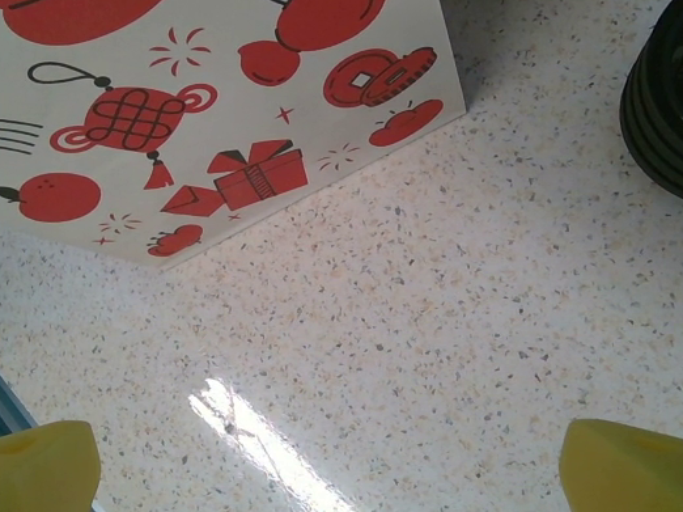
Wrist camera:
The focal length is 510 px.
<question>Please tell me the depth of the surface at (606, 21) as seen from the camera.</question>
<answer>26.4 cm</answer>
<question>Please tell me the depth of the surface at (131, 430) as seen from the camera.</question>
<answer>31.6 cm</answer>
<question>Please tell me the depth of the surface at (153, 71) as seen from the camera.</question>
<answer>16.9 cm</answer>
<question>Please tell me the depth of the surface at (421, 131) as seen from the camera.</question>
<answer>27.6 cm</answer>
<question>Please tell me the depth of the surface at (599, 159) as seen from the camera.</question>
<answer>25.3 cm</answer>
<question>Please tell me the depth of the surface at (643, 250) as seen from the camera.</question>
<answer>24.0 cm</answer>
